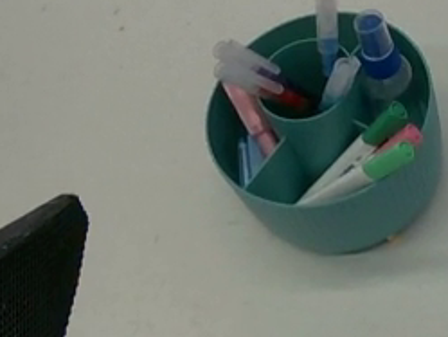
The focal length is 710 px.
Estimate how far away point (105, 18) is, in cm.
69.4
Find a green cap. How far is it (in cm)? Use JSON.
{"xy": [391, 118], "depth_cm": 40.6}
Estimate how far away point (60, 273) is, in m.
0.134
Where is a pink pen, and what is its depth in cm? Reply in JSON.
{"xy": [263, 137], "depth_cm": 46.7}
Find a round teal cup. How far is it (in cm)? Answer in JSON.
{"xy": [348, 226], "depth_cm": 43.1}
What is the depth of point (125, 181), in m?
0.575
